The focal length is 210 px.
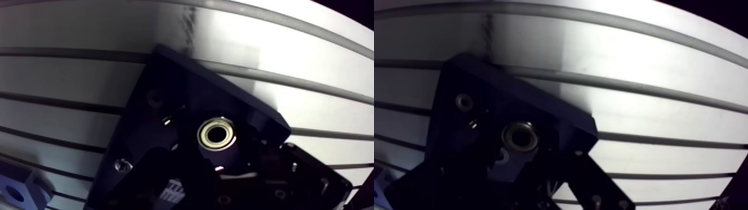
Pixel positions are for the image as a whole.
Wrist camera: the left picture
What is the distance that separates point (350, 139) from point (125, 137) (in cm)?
26.2

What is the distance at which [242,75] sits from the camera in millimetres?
171

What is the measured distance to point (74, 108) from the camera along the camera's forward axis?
0.186m

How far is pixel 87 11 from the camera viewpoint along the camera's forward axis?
0.144 m

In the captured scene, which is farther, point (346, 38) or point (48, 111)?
point (48, 111)

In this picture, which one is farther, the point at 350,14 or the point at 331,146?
the point at 331,146

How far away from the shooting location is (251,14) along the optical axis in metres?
0.148

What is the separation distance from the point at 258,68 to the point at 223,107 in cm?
4.4

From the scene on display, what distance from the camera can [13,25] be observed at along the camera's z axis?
0.144m

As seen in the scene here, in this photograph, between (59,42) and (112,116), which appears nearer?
(59,42)

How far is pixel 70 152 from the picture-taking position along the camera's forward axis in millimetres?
211

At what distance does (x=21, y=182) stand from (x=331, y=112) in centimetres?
37.7

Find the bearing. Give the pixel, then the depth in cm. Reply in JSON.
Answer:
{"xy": [215, 134], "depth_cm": 17.7}

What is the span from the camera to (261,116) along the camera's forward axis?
176 mm

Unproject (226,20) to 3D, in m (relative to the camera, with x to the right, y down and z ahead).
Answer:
(0.035, -0.064, 0.147)

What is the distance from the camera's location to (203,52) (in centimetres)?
15.9

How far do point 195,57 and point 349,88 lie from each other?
0.164 m

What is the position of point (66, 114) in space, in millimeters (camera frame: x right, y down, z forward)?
(-110, 7, 188)
